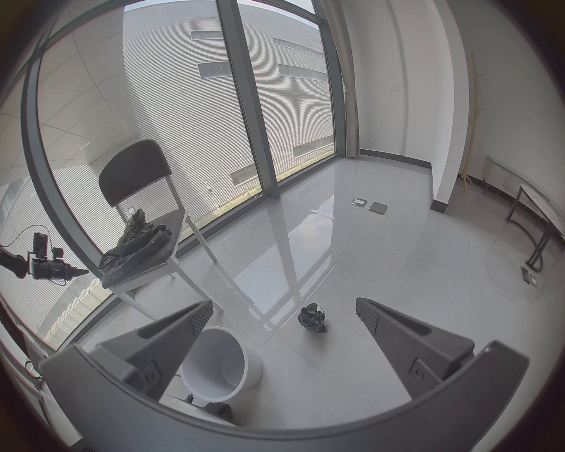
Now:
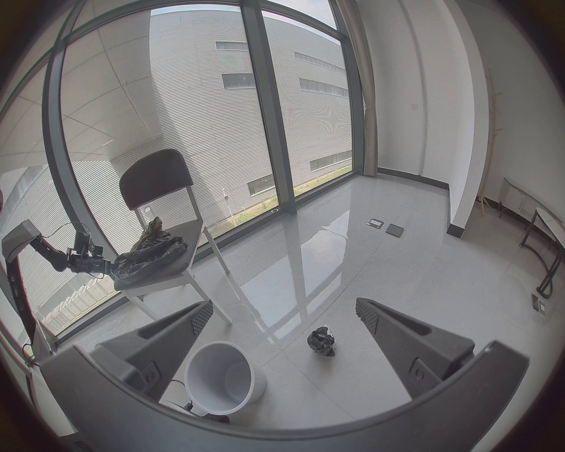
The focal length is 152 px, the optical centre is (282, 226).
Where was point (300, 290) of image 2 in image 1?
[291, 275]
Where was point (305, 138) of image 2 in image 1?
[285, 123]
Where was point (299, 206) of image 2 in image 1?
[282, 190]
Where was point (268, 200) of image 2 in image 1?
[253, 189]
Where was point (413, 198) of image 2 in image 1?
[396, 177]
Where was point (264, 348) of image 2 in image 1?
[258, 332]
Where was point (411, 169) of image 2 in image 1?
[393, 150]
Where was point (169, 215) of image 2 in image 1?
[151, 208]
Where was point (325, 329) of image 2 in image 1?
[314, 306]
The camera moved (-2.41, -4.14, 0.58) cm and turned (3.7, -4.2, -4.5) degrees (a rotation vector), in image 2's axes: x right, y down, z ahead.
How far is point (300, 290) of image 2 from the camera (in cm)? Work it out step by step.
In image 1: (291, 275)
Lens distortion: small
With the camera's turn undone = (291, 275) rotated by (-3.7, 4.2, 4.5) degrees = (298, 287)
Parallax in y = 287 − 290 = -3 px, too small to triangulate
Depth ≈ 78.2 cm
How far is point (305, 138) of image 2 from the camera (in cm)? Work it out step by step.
In image 1: (285, 123)
Lens distortion: too large to triangulate
Depth ≈ 143.2 cm
